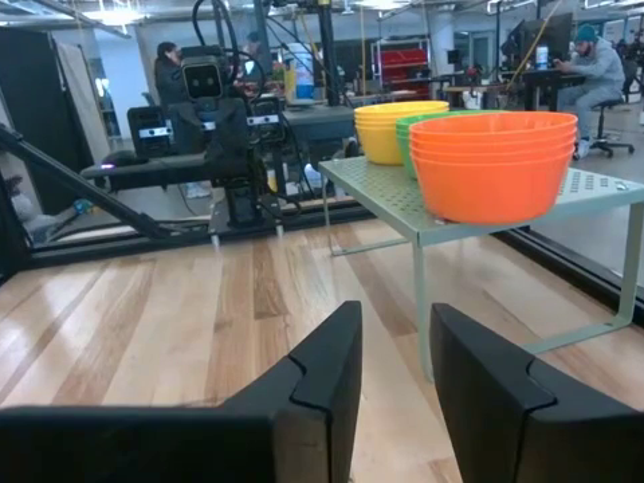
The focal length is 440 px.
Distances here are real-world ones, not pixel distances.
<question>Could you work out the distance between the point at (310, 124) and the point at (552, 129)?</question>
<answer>About 39.1 inches apart.</answer>
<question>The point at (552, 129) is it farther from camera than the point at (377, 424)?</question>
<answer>no</answer>
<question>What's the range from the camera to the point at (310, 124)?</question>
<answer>Around 47.7 inches.</answer>
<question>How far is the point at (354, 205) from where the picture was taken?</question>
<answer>Its depth is about 32.3 inches.</answer>
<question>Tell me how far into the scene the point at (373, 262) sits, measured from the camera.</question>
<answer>Roughly 23.7 inches from the viewpoint.</answer>
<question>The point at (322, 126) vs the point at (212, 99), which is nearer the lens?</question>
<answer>the point at (212, 99)</answer>
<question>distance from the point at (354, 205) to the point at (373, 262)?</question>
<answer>Looks like 9.4 inches.</answer>
